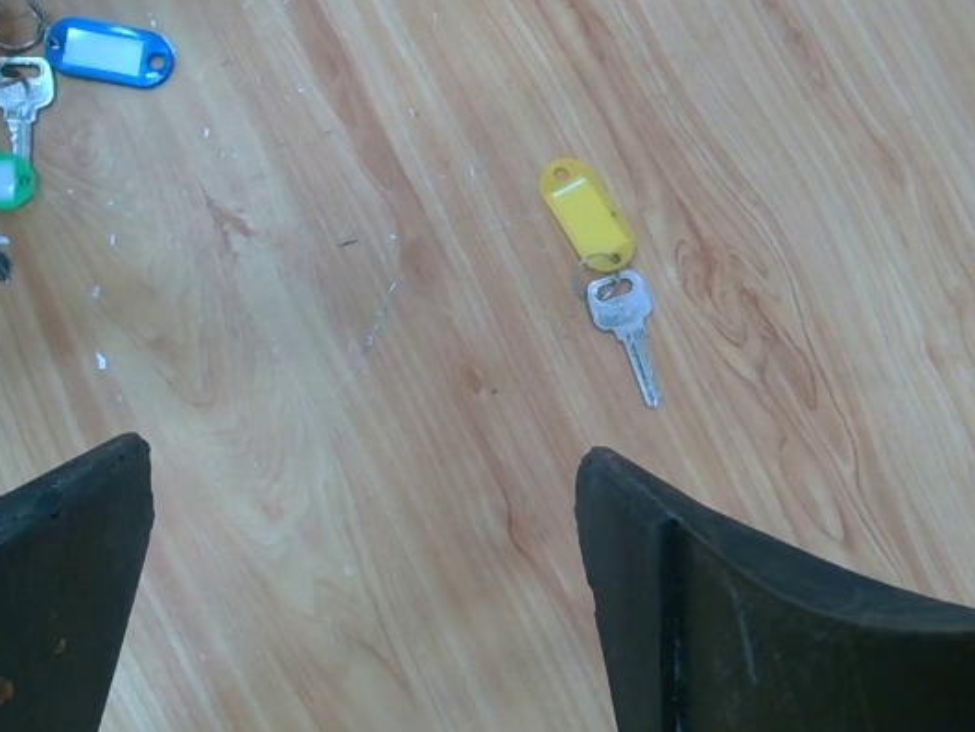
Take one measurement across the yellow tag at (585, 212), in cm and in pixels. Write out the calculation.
Actual size ≈ 4.9 cm
Edges: (554, 163), (620, 268)
Apparent size = √((620 − 554)² + (268 − 163)²) = 124 px
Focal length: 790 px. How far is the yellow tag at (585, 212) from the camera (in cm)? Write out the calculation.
Depth = focal length × actual size / apparent size = 790 × 4.9 / 124 = 31.2 cm
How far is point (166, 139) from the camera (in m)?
0.305
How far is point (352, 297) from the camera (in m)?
0.303
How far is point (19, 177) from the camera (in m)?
0.297
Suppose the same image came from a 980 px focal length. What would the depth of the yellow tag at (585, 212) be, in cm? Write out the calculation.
Depth = focal length × actual size / apparent size = 980 × 4.9 / 124 = 38.7 cm
